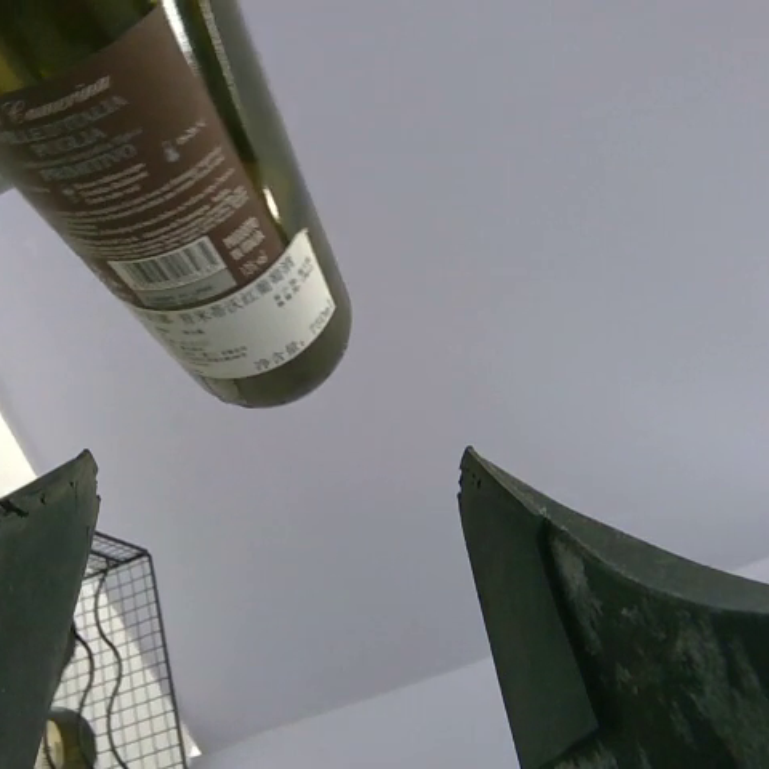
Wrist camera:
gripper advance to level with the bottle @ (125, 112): 0.052 m
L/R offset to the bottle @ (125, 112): 0.032 m to the left
